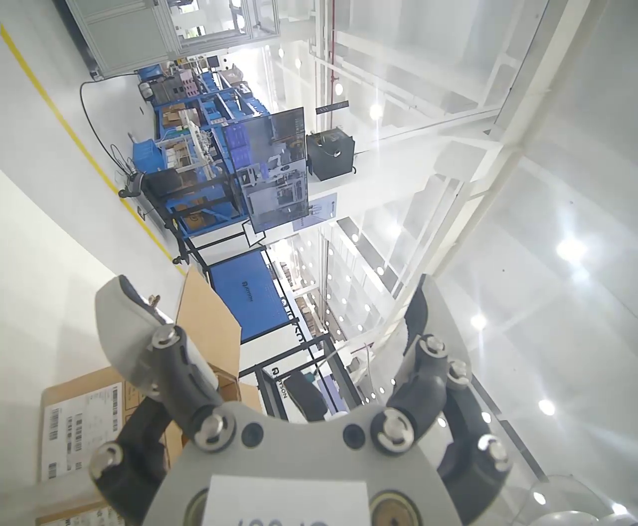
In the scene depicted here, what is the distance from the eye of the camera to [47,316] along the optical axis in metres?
0.295

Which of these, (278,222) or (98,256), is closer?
(98,256)

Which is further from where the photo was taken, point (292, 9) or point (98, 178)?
point (292, 9)

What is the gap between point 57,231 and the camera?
361mm

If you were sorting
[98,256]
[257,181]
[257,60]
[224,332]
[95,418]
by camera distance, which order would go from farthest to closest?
[257,60]
[257,181]
[98,256]
[224,332]
[95,418]

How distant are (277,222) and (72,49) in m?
2.561

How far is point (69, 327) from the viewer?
12.85 inches

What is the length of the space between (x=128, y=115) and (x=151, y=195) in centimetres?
155.6

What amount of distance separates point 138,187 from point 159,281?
0.862 metres

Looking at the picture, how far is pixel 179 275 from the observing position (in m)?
2.769

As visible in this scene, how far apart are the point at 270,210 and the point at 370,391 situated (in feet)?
18.422

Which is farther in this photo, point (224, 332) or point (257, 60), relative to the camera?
point (257, 60)

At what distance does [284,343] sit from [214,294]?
9.676ft

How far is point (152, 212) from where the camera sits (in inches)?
101.54

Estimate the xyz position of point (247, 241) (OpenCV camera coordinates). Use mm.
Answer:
(-803, -362, 3376)

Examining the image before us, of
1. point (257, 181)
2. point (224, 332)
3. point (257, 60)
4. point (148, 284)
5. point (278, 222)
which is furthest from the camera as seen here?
point (257, 60)

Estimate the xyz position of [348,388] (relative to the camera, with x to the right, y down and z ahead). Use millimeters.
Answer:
(179, 494, 967)

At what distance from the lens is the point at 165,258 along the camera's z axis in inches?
99.78

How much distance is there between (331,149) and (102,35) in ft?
8.811

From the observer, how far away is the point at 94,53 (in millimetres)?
1842

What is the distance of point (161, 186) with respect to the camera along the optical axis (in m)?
2.335

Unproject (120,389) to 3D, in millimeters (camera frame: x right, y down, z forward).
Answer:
(-216, 143, 267)

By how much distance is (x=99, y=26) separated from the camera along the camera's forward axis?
1.710m
